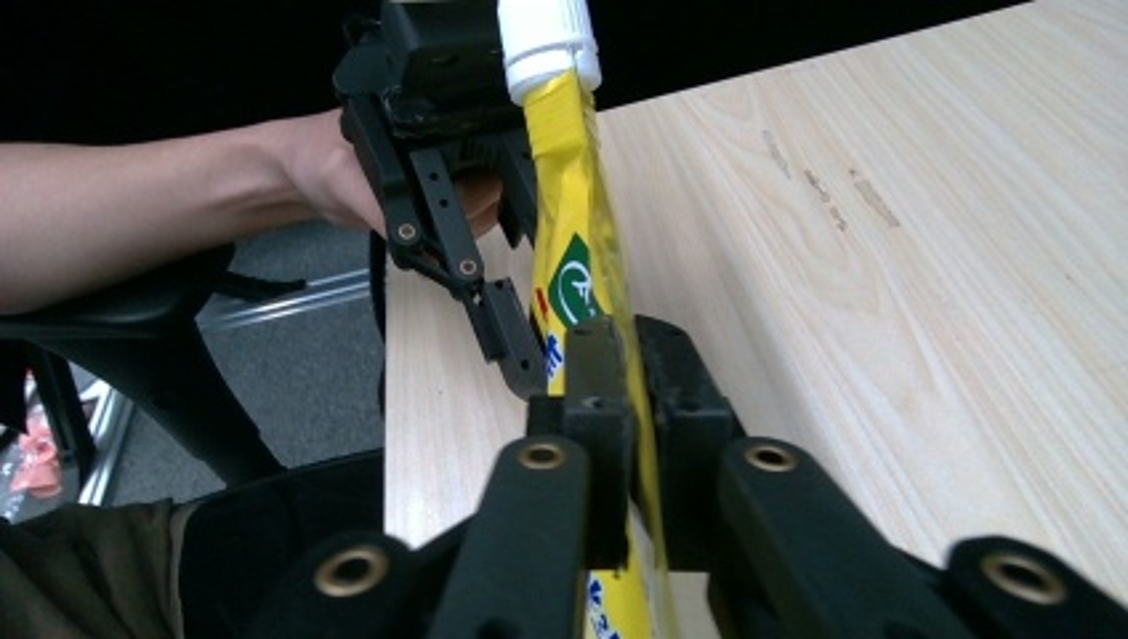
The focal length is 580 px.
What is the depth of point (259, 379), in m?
1.15
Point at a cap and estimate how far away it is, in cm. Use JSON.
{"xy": [546, 41], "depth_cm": 11.6}
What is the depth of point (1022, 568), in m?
0.05
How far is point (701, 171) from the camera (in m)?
0.36
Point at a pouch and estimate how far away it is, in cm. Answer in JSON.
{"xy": [573, 174], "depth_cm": 11.9}
